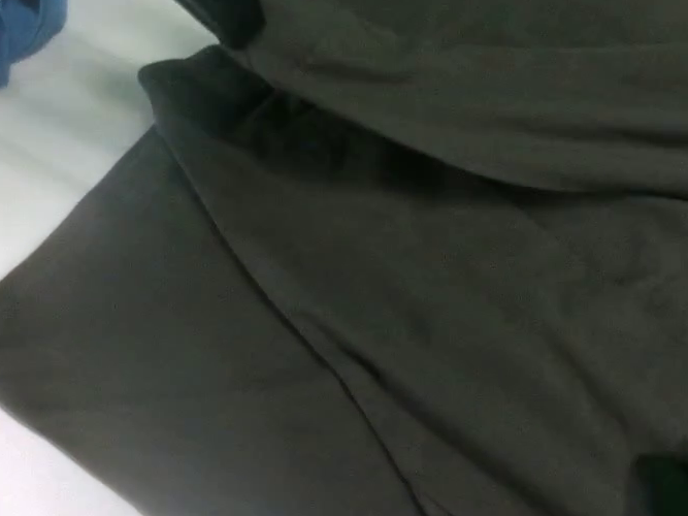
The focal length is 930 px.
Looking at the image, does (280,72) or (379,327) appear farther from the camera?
(280,72)

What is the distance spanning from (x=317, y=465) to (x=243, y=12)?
23.8cm

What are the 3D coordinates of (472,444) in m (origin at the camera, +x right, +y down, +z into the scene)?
(0.063, 0.092, 0.456)

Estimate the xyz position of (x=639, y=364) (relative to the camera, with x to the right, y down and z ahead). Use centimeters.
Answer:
(14.9, 5.4, 46.2)

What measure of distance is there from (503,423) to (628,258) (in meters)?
0.12

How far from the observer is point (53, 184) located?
60.9 centimetres

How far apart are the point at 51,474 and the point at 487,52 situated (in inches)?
14.01

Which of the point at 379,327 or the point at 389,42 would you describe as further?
the point at 389,42

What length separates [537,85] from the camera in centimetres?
57.2

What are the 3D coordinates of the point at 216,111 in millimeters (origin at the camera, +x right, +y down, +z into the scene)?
(-80, -92, 600)

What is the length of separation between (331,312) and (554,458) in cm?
14.3

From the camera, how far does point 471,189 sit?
1.770ft

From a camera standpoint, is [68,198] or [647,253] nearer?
[647,253]

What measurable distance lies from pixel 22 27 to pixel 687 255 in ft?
1.55

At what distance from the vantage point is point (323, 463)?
46.8 cm

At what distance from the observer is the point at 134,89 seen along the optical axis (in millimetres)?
641

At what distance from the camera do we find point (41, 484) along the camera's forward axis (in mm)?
499

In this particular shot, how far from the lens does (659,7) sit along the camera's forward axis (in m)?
0.58

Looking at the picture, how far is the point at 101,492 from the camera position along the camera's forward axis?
490 millimetres

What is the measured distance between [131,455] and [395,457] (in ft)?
0.45

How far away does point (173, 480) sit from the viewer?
0.48 m
